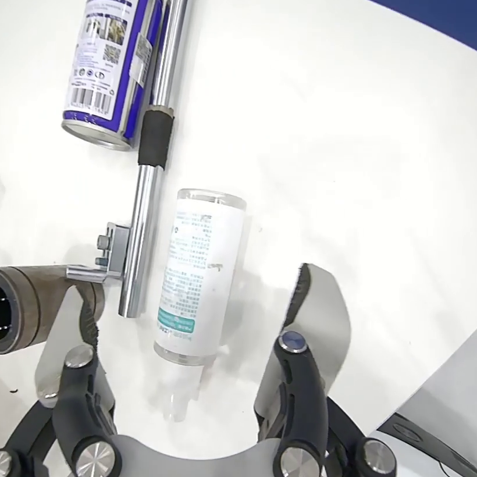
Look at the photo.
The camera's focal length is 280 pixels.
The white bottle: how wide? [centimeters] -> 3.7 centimetres.
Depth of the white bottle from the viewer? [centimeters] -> 14.7 centimetres.
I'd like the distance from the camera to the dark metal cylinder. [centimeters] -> 15.4 centimetres.
